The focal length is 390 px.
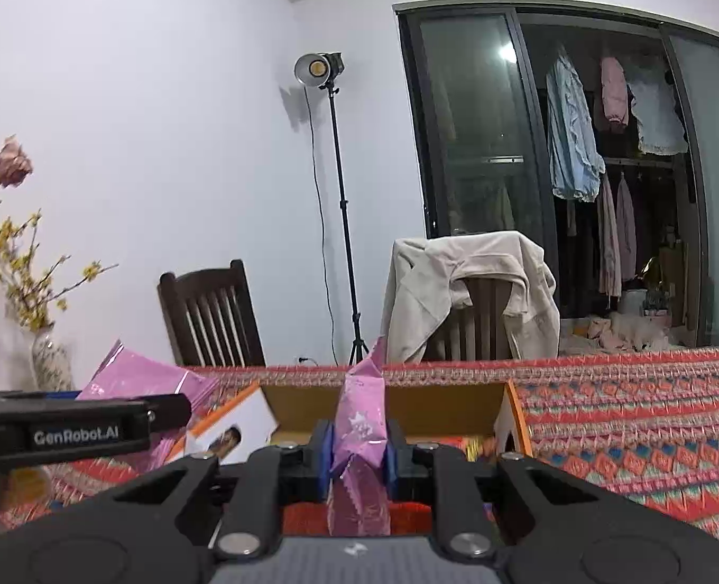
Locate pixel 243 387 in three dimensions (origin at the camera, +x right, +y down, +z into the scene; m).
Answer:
(-0.221, 0.178, 0.708)

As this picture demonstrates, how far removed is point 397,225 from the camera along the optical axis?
1.974 meters

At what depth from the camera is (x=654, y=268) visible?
3.003 metres

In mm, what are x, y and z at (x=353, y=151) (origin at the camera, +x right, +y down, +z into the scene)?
(-30, -720, 1920)

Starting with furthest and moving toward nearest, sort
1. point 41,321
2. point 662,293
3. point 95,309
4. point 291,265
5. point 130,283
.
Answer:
1. point 662,293
2. point 291,265
3. point 130,283
4. point 95,309
5. point 41,321

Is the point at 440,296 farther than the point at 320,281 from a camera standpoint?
No

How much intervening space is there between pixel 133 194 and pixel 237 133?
24.63 inches

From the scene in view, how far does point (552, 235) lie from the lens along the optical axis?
73.40 inches

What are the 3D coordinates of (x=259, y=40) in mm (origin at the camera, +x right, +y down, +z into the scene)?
(-467, -1220, 1560)

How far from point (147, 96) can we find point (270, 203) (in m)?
0.742

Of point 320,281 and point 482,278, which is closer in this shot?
point 482,278

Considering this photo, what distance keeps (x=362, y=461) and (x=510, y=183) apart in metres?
2.137

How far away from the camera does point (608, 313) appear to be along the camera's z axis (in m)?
3.064

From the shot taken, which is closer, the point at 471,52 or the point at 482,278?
the point at 482,278

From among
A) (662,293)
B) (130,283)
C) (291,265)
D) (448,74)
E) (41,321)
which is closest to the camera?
(41,321)

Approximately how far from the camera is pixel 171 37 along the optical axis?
99.2 centimetres

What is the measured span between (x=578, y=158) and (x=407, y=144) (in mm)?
1205

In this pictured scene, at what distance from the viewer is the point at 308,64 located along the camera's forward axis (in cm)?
169.8

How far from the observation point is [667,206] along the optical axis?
283.6 centimetres

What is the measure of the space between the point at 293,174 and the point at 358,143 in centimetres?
38.6

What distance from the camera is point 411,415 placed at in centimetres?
46.1

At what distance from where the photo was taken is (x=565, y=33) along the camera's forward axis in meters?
1.971

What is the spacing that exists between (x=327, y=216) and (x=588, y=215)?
7.393 ft
